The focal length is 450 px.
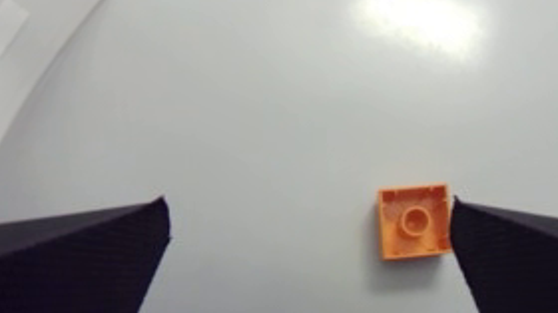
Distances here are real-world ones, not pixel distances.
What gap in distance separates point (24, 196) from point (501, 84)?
0.284m

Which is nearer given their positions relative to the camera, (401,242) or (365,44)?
(401,242)

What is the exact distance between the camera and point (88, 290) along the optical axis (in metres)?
0.082

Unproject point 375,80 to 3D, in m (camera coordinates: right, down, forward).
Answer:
(0.051, -0.039, 0.232)

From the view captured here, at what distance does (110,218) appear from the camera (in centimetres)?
9.2

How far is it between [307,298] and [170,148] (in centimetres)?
10.6

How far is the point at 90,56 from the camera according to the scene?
0.865ft

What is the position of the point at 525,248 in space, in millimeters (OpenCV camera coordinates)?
(49, 20, 81)

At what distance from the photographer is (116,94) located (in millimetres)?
253

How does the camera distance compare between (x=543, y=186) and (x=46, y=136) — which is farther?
(x=46, y=136)

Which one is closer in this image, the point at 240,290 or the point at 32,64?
the point at 240,290

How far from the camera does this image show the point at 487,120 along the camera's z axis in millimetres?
217

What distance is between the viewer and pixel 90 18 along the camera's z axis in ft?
0.889

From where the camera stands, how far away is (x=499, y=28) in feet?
0.748

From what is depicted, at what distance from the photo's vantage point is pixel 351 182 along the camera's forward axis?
0.221 metres

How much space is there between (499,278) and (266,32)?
194 mm

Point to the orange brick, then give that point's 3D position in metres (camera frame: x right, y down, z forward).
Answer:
[411,224], at (0.059, 0.032, 0.197)

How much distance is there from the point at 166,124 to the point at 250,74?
2.12 inches
